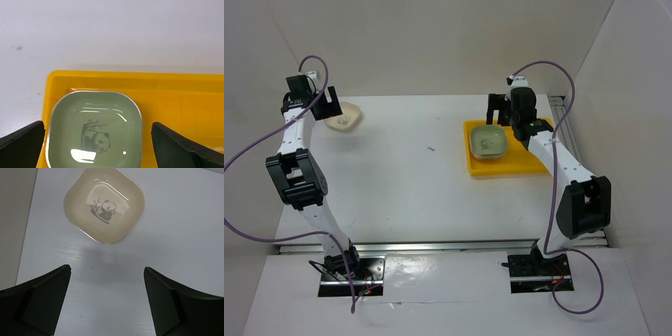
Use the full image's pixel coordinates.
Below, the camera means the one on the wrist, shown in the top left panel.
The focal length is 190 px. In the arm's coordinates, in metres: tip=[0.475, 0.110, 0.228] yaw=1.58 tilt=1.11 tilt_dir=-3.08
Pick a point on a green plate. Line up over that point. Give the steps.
Green plate: pixel (94, 139)
Going straight down, the gripper lands at: (112, 137)
Error right in the picture ≈ -0.032 m
Error up in the picture ≈ -0.003 m
Picture right, in the arm's axes = (cos(yaw), sin(yaw)) = (cos(1.58), sin(1.58)) = (-0.009, 1.000)
Picture up, in the arm's axes = (-sin(yaw), cos(yaw)) = (-1.000, -0.009)
Move = error right * picture right + error up * picture up = -0.032 * (-0.009, 1.000) + (-0.003) * (-1.000, -0.009) = (0.003, -0.032) m
Target = tip + move = (0.475, 0.110) + (0.003, -0.032) = (0.478, 0.078) m
Distance to move = sqrt(0.003^2 + (-0.032)^2) = 0.032 m
Lined up before moving (within 0.02 m)? 0.032 >= 0.02, so no
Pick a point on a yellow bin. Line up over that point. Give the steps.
Yellow bin: pixel (186, 112)
Going straight down, the gripper lands at: (112, 137)
Error right in the picture ≈ 0.134 m
Error up in the picture ≈ 0.046 m
Picture right, in the arm's axes = (cos(yaw), sin(yaw)) = (cos(1.58), sin(1.58)) = (-0.009, 1.000)
Picture up, in the arm's axes = (-sin(yaw), cos(yaw)) = (-1.000, -0.009)
Move = error right * picture right + error up * picture up = 0.134 * (-0.009, 1.000) + 0.046 * (-1.000, -0.009) = (-0.047, 0.134) m
Target = tip + move = (0.475, 0.110) + (-0.047, 0.134) = (0.428, 0.244) m
Distance to move = sqrt((-0.047)^2 + 0.134^2) = 0.142 m
Lined up before moving (within 0.02 m)? 0.142 >= 0.02, so no
